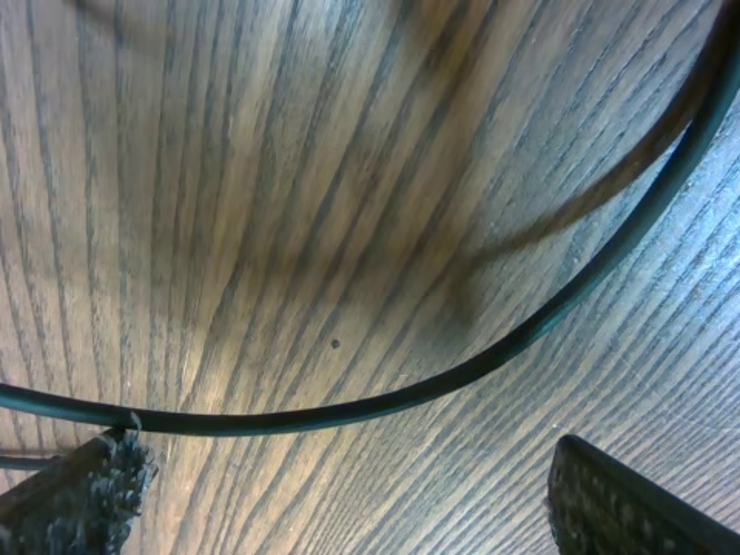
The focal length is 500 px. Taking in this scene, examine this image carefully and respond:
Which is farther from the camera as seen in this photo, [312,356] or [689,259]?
[312,356]

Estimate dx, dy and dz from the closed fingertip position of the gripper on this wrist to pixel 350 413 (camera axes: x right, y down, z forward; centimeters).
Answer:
(-0.1, 0.0, 3.1)

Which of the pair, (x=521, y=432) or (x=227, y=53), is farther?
(x=521, y=432)

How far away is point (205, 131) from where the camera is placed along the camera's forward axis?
0.335 ft

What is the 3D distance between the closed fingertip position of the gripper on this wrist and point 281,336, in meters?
0.04

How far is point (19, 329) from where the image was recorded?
141mm

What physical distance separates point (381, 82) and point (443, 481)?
4.58 inches

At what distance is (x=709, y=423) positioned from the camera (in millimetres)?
127

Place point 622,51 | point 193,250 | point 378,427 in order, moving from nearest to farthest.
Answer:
point 622,51, point 193,250, point 378,427

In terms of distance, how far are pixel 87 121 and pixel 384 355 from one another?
3.42 inches

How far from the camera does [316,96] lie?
96mm

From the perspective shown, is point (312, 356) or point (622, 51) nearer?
point (622, 51)

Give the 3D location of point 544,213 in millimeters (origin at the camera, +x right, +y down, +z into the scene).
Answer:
(36, -13, 103)

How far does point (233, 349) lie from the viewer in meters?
0.13

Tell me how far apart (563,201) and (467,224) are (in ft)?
0.06

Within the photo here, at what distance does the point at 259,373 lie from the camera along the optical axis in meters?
0.14

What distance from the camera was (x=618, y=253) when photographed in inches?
4.13

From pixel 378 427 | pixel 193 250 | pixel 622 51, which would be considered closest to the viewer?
pixel 622 51

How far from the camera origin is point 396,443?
0.14m

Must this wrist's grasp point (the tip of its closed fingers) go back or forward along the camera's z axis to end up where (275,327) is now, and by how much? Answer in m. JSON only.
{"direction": "forward", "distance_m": 0.033}

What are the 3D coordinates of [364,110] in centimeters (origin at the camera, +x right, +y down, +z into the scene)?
(-0.1, -3.2, 9.6)

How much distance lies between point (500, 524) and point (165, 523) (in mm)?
122

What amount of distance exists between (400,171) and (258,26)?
0.124ft

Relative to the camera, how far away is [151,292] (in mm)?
127

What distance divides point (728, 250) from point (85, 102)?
0.14 metres

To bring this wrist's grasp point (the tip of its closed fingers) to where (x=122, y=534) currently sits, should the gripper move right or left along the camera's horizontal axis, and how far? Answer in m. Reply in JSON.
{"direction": "left", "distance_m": 0.037}

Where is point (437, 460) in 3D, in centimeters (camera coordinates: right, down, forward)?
(2.0, 5.3, 14.7)
